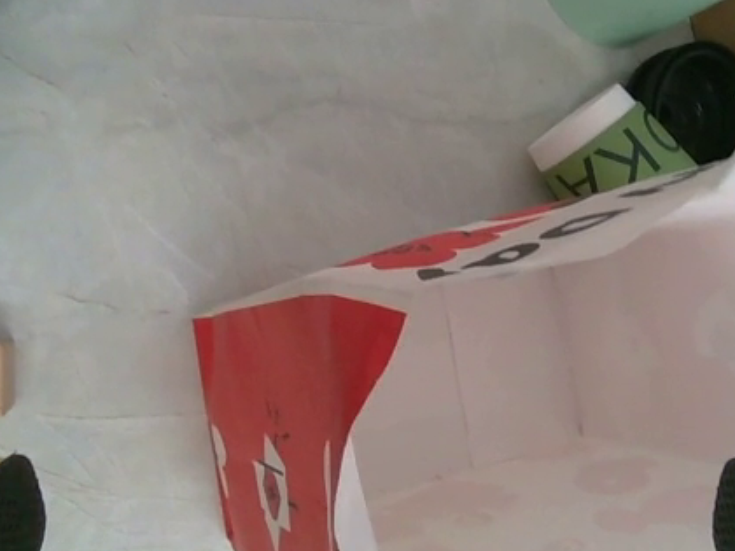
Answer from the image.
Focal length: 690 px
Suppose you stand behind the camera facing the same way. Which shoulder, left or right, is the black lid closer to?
Right.
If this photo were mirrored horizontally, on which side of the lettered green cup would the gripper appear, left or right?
Right.
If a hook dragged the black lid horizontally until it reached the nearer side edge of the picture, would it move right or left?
Right.
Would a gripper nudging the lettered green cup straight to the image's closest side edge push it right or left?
Right.
